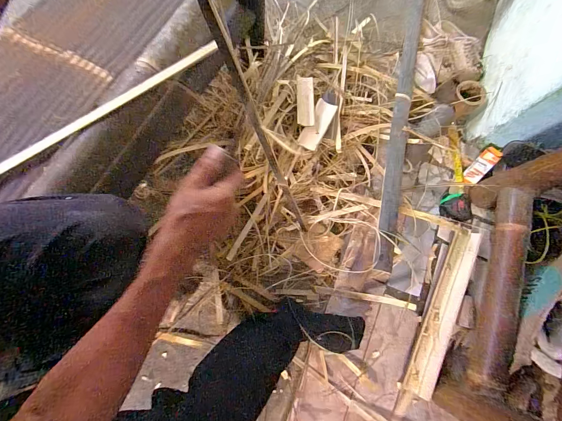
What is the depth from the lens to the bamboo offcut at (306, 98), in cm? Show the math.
Opposite edges: (305, 77), (306, 126)
Actual span parallel to the image plane ~ 13.2 cm
Apparent span = sqrt((306 - 305)**2 + (126 - 77)**2) = 49 px
Focal length ~ 280 px
Depth = focal length * actual span / apparent span = 280 * 13.2 / 49 = 75.4 cm
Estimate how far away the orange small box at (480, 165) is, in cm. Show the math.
Opposite edges: (497, 148), (464, 183)
Actual span parallel to the image plane ~ 13.6 cm
Apparent span = sqrt((497 - 464)**2 + (183 - 148)**2) = 48 px
Depth = focal length * actual span / apparent span = 280 * 13.6 / 48 = 79.3 cm
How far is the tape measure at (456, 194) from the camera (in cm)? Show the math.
Opposite edges: (451, 125), (462, 222)
Actual span parallel to the image plane ~ 28.5 cm
Apparent span = sqrt((462 - 451)**2 + (222 - 125)**2) = 98 px
Depth = focal length * actual span / apparent span = 280 * 28.5 / 98 = 81.4 cm
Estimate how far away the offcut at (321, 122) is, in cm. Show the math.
Opposite edges: (329, 103), (305, 148)
Actual span parallel to the image plane ~ 14.1 cm
Apparent span = sqrt((329 - 305)**2 + (148 - 103)**2) = 51 px
Depth = focal length * actual span / apparent span = 280 * 14.1 / 51 = 77.4 cm
